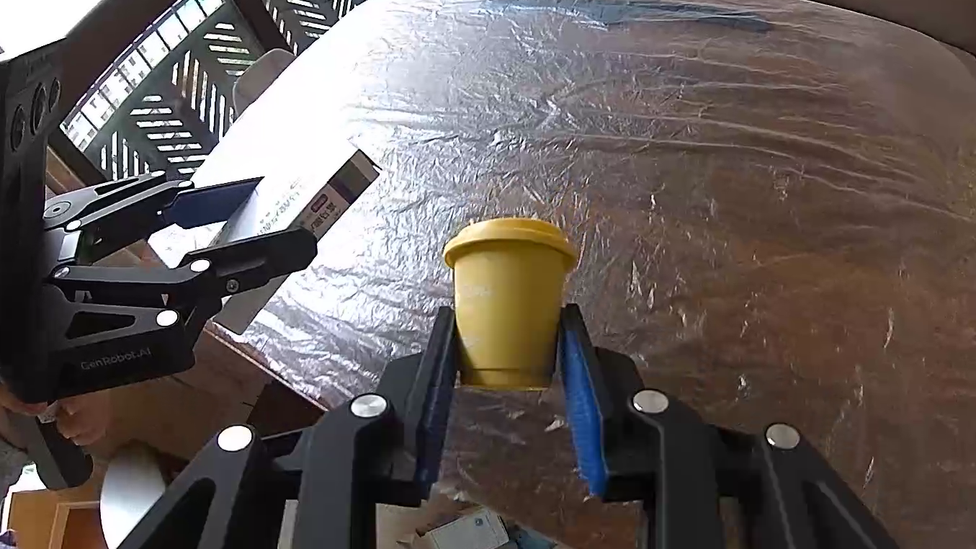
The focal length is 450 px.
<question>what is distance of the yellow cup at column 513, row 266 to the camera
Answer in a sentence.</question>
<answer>The yellow cup at column 513, row 266 is at a depth of 11.0 cm.</answer>
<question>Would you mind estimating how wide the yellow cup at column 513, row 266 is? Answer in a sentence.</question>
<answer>Side to side, the width of the yellow cup at column 513, row 266 is about 2.7 cm.</answer>
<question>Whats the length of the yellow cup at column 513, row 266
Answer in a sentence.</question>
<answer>The longest measurement of the yellow cup at column 513, row 266 is around 4.3 cm.</answer>
